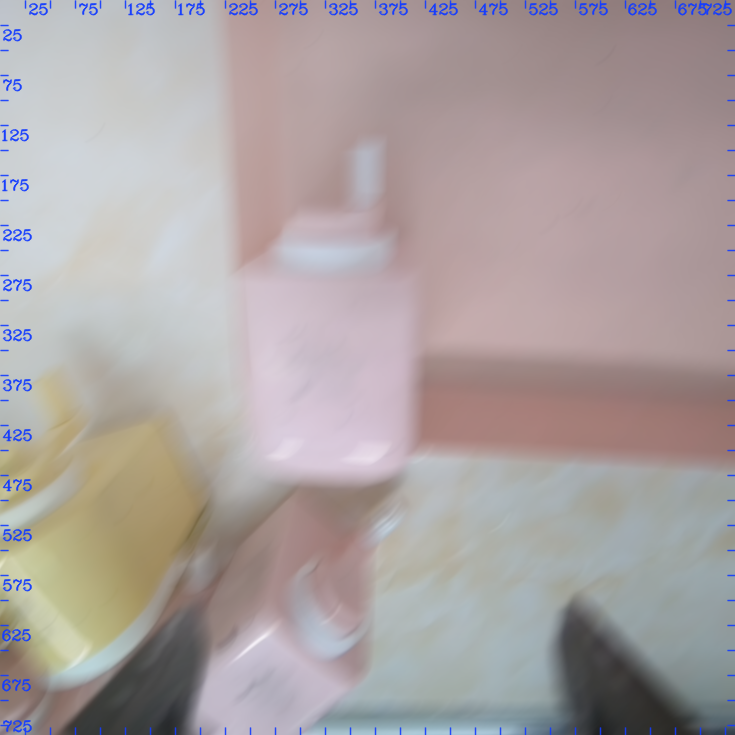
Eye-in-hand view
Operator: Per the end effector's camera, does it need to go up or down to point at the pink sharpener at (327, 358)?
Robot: Up
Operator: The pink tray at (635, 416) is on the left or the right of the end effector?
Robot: Right
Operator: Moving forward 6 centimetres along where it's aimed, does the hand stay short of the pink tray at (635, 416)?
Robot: Yes
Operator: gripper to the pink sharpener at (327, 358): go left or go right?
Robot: Left
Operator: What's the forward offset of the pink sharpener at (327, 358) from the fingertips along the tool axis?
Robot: 5.9 centimetres
